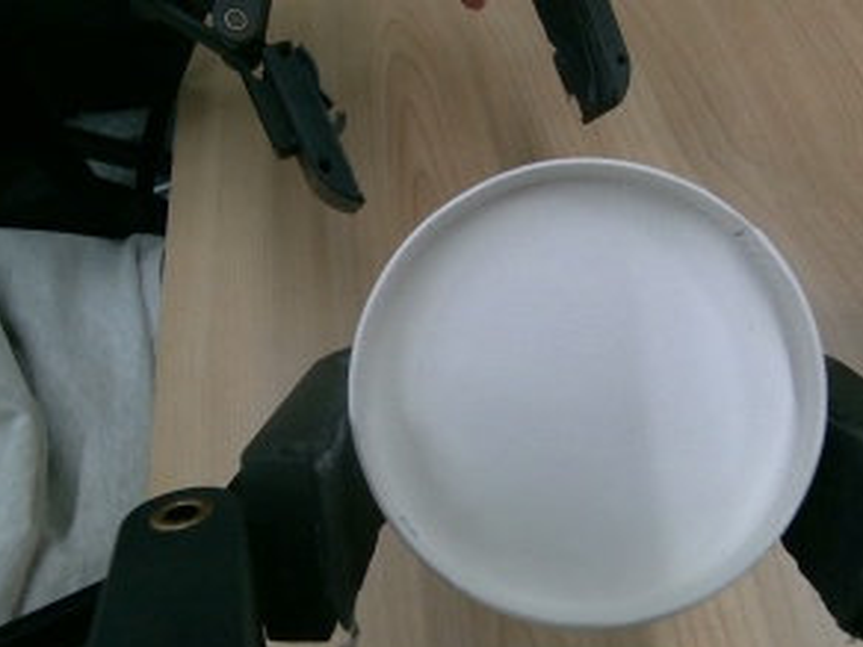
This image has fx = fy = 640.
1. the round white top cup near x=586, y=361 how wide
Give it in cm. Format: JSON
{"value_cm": 6}
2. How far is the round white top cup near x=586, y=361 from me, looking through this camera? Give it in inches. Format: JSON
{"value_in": 3}
